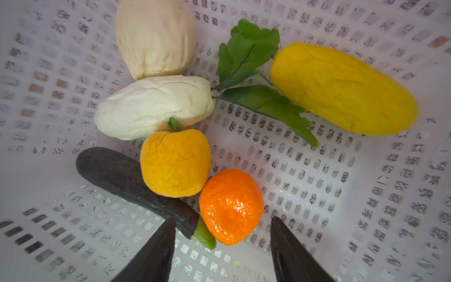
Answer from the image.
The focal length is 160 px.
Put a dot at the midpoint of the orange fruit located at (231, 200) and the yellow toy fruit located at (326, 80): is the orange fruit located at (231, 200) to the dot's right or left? left
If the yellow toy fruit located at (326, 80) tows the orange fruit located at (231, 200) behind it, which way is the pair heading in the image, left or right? right
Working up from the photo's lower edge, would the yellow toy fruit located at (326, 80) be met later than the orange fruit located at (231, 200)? yes
